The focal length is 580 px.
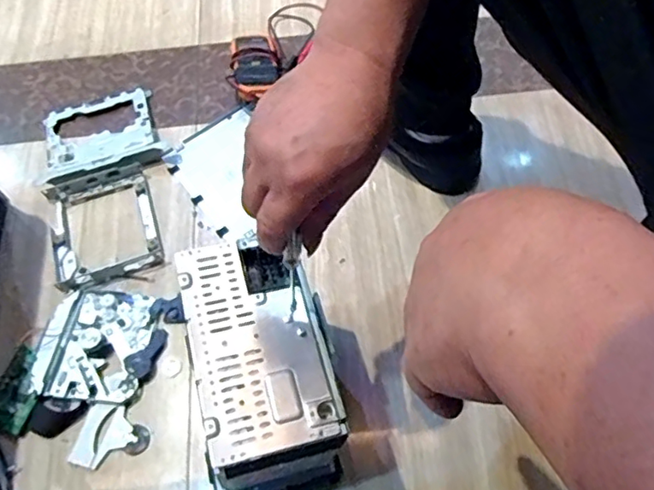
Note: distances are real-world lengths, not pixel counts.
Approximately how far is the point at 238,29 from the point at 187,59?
9.5 centimetres

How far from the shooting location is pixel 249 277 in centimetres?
48.7

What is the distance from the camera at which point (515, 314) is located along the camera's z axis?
0.485 feet

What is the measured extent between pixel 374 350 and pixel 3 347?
0.43m

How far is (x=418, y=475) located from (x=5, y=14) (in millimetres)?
940

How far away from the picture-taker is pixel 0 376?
658 mm

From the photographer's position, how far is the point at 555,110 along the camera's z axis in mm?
773

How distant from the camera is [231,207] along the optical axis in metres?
0.74

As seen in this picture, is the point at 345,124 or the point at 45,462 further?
the point at 45,462

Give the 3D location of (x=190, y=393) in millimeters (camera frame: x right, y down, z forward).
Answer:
(-153, 166, 653)

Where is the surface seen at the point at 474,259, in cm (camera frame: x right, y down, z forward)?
(4.7, 0.4, 18.1)

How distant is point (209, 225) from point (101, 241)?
136 millimetres

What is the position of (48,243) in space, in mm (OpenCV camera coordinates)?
(-352, -2, 740)

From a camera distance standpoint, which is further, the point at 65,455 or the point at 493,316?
the point at 65,455

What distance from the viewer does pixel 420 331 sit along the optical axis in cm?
20.3

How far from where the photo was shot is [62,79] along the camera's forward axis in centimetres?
86.0

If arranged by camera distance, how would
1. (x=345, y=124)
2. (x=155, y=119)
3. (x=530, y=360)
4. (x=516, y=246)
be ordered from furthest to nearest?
1. (x=155, y=119)
2. (x=345, y=124)
3. (x=516, y=246)
4. (x=530, y=360)

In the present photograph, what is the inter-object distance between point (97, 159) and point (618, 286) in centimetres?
74.4

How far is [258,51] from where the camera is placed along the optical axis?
0.82 metres

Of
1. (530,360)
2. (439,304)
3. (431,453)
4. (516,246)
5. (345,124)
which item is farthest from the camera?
(431,453)

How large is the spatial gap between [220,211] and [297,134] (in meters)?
0.44

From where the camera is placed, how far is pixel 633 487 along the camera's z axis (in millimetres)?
115

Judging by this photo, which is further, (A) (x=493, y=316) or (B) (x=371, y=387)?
(B) (x=371, y=387)
